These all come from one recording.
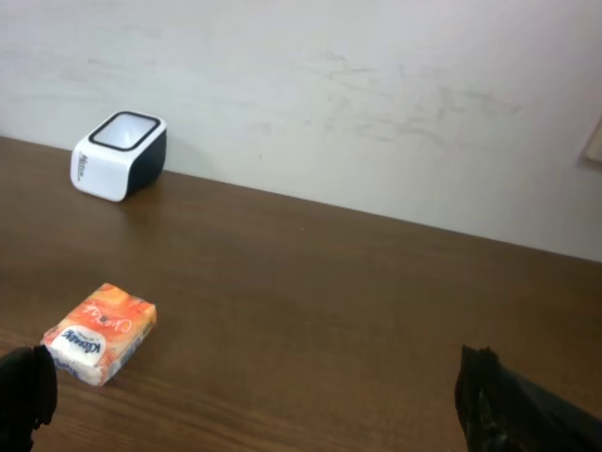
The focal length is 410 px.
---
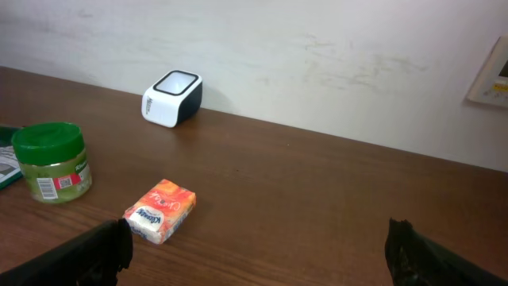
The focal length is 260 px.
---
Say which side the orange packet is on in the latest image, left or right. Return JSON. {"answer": "left"}
